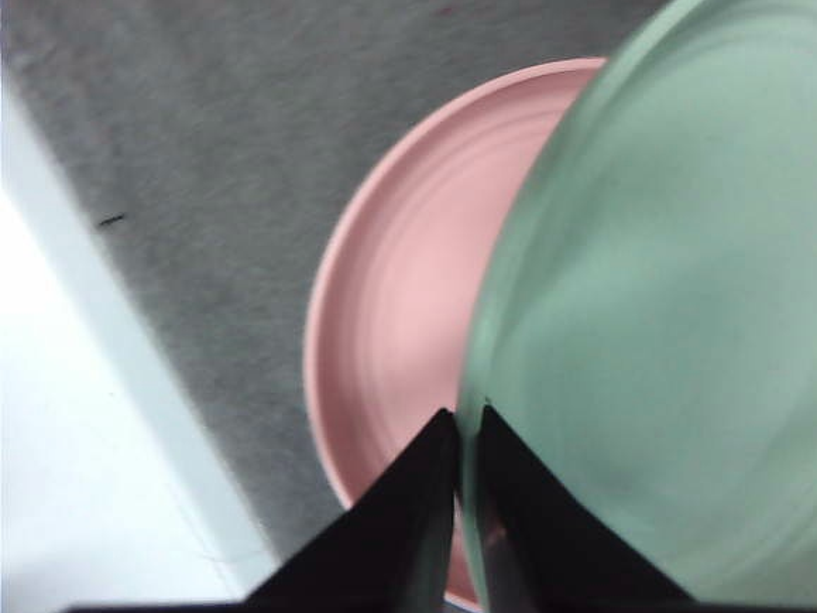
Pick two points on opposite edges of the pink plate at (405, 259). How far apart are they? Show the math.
Real span: about 14.9 cm
Edge pixels: (327, 473), (497, 79)
Span in the image = sqrt((497 - 327)^2 + (473 - 79)^2) = 429 px
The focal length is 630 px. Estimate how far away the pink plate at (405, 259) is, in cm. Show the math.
Distance from the camera = focal length * real span / span in the image = 630 * 14.9 / 429 = 21.9 cm
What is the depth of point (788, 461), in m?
0.184
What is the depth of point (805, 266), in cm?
15.7
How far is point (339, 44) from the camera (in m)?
0.226
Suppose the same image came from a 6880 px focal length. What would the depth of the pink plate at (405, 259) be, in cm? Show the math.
Distance from the camera = focal length * real span / span in the image = 6880 * 14.9 / 429 = 239.0 cm
